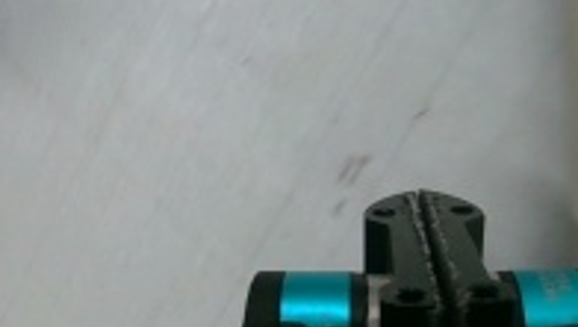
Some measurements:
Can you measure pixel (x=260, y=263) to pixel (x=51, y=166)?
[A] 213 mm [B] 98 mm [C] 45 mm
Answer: [B]
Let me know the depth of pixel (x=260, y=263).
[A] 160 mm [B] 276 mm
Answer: [A]
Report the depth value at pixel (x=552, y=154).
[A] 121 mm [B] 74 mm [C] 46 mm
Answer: [A]
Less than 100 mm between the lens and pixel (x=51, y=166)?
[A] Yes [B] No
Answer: [B]
